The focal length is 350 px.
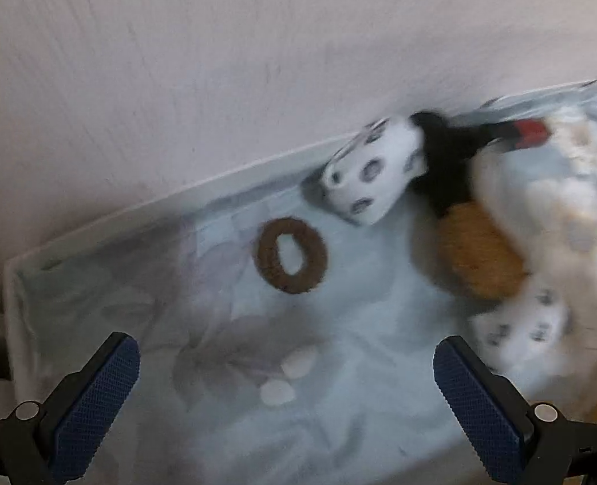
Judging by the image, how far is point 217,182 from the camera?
0.706ft

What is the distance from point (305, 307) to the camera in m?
0.202

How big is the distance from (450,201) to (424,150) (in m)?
0.038

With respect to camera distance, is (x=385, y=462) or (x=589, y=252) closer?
(x=385, y=462)

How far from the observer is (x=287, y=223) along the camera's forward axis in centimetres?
22.0

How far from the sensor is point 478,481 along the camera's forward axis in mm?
155

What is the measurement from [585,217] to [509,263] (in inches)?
5.19

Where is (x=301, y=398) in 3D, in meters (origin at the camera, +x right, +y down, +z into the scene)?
(0.002, 0.086, 0.181)

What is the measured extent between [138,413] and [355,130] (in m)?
0.216

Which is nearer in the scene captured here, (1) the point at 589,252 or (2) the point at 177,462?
(2) the point at 177,462

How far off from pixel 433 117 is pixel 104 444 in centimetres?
29.5

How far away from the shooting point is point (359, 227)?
0.729 ft

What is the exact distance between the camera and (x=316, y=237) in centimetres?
21.7

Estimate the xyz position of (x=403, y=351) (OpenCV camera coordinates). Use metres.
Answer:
(0.061, 0.063, 0.191)

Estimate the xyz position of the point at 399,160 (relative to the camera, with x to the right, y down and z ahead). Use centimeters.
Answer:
(5.8, -4.7, 19.4)

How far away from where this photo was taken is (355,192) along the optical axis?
0.199 m

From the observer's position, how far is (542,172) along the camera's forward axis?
0.805 feet

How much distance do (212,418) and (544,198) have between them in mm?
288

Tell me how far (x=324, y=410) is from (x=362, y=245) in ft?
0.333

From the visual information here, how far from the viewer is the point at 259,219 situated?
0.223 m
